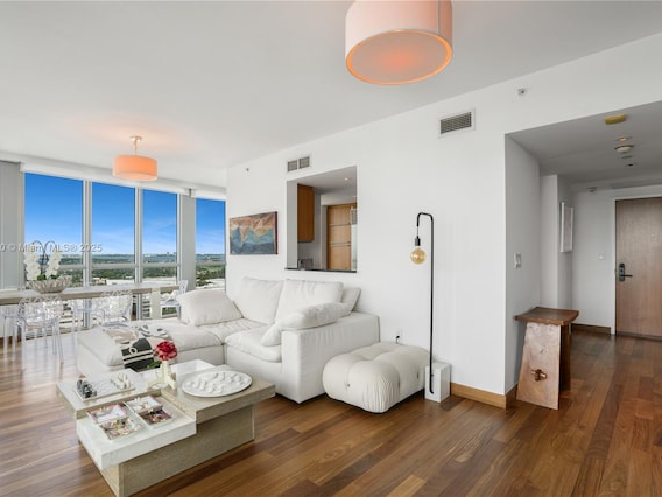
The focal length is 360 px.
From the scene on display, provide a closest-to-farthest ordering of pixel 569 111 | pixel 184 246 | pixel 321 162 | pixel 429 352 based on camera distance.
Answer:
1. pixel 569 111
2. pixel 429 352
3. pixel 321 162
4. pixel 184 246

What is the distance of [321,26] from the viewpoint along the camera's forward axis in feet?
7.40

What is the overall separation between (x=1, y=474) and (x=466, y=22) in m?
3.84

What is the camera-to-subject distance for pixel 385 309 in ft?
12.5

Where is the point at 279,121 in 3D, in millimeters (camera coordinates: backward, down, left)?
(-3930, -1392, 574)

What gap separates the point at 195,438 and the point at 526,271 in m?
3.21

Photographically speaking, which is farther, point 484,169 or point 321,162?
point 321,162

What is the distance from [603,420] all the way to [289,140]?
418 cm

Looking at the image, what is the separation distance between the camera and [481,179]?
3146 mm

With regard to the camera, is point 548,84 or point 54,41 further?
point 548,84

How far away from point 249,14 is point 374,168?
6.93 feet

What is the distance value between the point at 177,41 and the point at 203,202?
5.92 metres

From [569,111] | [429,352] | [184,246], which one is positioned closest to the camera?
[569,111]

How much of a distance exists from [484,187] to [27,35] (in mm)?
3530

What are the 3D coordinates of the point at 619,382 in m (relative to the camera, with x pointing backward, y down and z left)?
(-3.60, 1.32, -2.86)

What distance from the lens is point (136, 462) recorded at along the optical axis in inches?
74.7

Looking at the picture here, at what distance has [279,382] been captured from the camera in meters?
3.17

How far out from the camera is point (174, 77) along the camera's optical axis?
2902 mm

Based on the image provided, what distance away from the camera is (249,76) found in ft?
9.54

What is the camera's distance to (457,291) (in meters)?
3.28

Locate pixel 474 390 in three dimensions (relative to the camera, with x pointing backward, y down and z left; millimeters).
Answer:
(-3163, 1243, -1261)

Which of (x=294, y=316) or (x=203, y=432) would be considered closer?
(x=203, y=432)

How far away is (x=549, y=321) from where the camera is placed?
3.04 meters
